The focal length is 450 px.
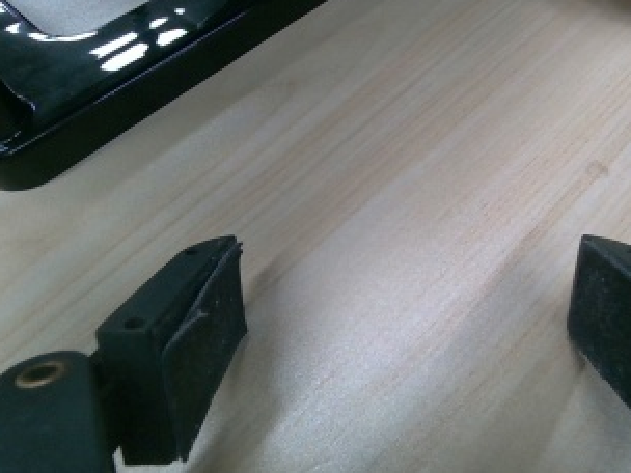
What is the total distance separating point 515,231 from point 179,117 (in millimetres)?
103

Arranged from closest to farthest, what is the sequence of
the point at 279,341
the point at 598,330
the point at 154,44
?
the point at 598,330, the point at 279,341, the point at 154,44

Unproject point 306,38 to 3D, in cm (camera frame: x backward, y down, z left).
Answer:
(-15.4, -6.8, 0.3)

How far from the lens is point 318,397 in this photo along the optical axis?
0.098 metres

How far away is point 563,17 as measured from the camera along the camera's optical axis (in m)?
0.151

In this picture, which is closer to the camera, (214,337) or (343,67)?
(214,337)

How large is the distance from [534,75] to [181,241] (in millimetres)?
119

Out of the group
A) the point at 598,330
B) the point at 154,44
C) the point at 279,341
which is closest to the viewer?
the point at 598,330

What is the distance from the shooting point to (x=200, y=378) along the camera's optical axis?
7.4 cm

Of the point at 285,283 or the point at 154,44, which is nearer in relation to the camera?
the point at 285,283

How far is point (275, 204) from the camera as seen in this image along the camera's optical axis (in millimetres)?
123

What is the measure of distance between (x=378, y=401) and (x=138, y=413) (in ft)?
0.165

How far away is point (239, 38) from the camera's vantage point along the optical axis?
0.148 meters

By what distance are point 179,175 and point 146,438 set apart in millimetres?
80

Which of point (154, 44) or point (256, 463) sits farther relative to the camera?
point (154, 44)

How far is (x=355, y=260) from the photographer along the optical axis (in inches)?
4.44

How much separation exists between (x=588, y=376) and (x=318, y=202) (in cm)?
7.7

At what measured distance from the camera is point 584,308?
0.269 feet

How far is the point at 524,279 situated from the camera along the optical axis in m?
0.106

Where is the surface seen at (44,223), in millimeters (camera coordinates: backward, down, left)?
(-126, -4, 70)

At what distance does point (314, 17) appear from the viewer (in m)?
0.160

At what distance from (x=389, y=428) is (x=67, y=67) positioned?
130 millimetres

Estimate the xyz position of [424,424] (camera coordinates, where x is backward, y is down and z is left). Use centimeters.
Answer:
(-9.2, 3.9, -2.3)
